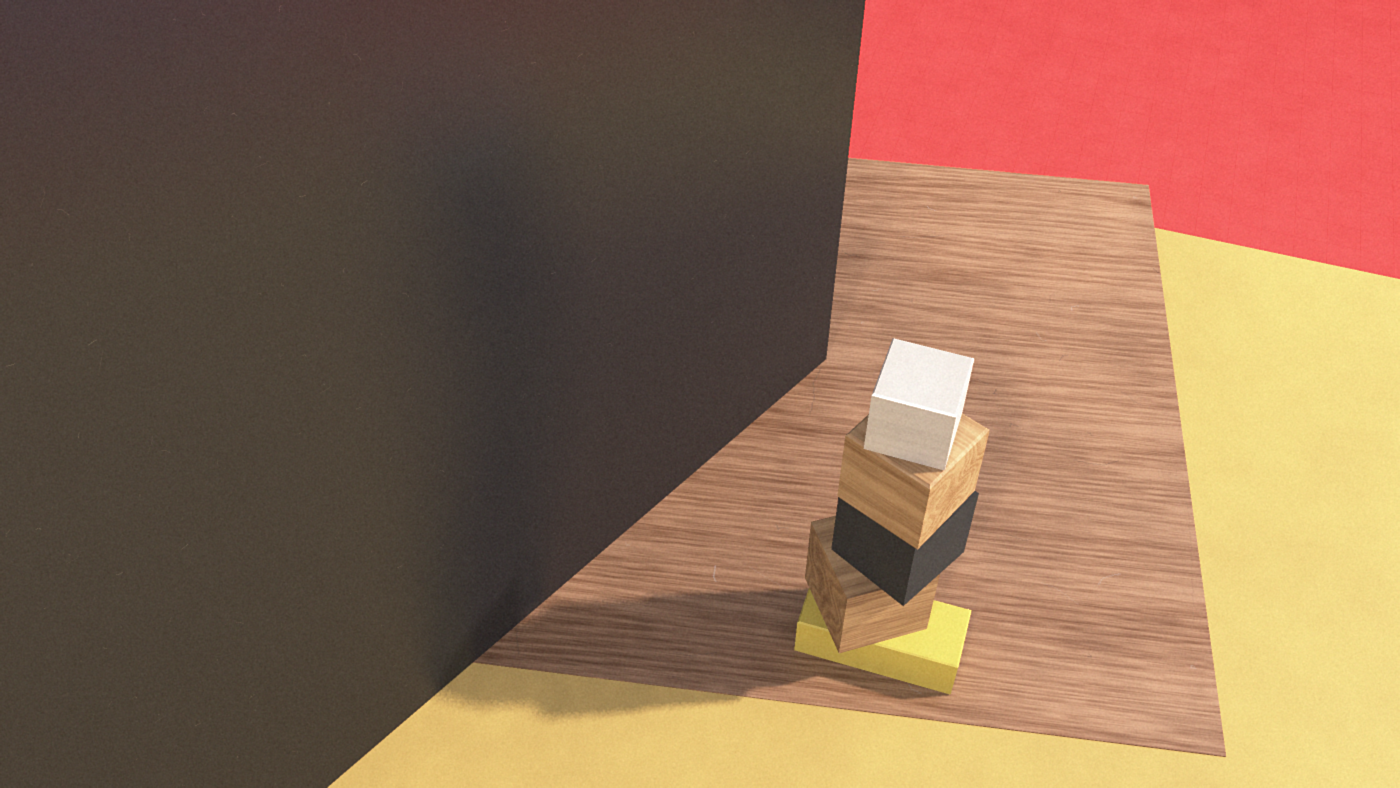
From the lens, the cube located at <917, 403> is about 15.7 in away.
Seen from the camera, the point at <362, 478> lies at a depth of 15.7 in.
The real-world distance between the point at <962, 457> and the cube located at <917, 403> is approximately 1.2 in.
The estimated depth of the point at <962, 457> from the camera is 16.5 in.
